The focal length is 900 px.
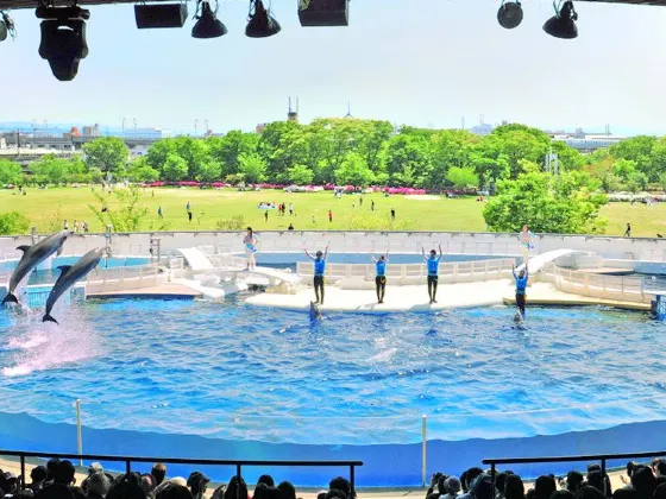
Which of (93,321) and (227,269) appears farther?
(227,269)

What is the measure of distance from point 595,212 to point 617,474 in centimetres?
5078

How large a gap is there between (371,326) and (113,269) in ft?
30.8

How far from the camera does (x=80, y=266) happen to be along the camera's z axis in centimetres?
2137

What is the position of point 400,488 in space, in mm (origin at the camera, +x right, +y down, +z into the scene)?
(791, 2820, 10549)

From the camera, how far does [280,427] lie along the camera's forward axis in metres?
10.8

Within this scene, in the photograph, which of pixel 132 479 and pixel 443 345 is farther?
pixel 443 345

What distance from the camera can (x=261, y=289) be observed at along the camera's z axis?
28426mm

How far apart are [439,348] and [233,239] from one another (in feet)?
55.6

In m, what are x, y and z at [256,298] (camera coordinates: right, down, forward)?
(-2.28, 1.47, 26.72)

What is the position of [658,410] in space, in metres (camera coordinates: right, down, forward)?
(4.14, 2.05, 11.35)

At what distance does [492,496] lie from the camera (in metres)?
6.36

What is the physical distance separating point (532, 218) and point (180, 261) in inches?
1156

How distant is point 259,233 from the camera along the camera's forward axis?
123ft

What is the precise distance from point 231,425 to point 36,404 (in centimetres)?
280

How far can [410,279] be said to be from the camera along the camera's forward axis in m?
28.5

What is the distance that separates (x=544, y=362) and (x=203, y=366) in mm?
7397

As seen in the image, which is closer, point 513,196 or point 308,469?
point 308,469

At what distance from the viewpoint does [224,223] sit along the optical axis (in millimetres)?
62475

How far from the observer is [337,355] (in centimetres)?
2013

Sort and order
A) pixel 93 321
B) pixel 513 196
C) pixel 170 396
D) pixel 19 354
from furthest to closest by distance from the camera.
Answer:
1. pixel 513 196
2. pixel 93 321
3. pixel 19 354
4. pixel 170 396

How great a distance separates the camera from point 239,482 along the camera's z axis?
6276mm

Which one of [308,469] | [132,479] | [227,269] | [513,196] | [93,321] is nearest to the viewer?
[132,479]
